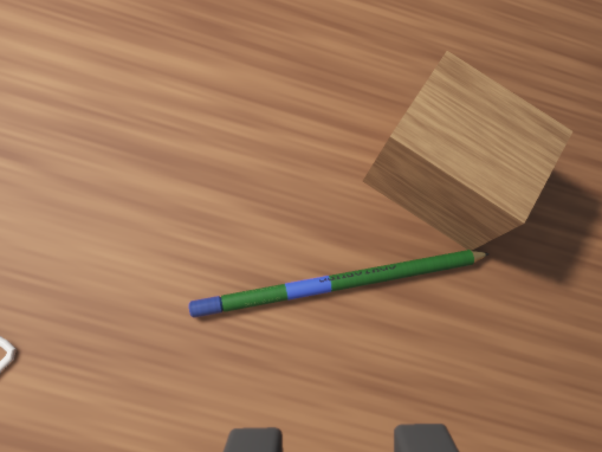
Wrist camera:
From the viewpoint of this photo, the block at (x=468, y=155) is 0.19 m away.
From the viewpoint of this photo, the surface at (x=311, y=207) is 0.23 m away.
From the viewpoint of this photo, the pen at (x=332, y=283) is 0.21 m away.
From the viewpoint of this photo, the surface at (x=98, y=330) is 0.20 m away.
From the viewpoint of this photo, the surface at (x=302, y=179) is 0.23 m away.
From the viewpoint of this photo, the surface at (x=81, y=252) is 0.21 m away.
